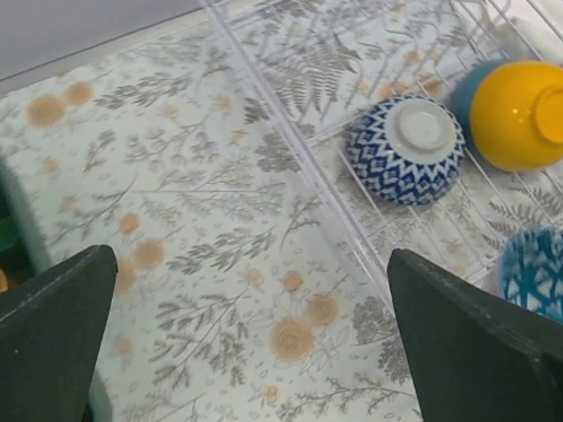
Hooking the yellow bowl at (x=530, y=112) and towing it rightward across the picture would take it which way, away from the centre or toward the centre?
away from the centre
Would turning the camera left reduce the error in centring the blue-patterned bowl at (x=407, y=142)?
no
